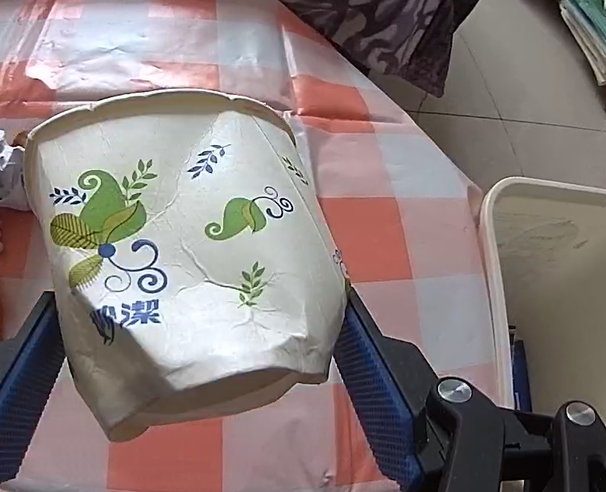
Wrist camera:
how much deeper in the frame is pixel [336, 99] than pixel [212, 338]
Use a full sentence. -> In this image, pixel [336, 99] is behind pixel [212, 338] by roughly 0.247 m.
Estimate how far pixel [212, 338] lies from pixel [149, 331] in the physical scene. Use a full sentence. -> A straight line from pixel [149, 331] to pixel [212, 338] would be 0.012 m long.
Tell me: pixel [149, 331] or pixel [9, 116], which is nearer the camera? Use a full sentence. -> In this photo, of pixel [149, 331] and pixel [9, 116], the one closer to the camera is pixel [149, 331].
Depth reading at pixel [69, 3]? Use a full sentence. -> The distance between the camera and pixel [69, 3] comes out to 0.320 m.
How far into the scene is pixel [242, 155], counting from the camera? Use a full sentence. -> Looking through the camera, pixel [242, 155] is about 0.117 m away.
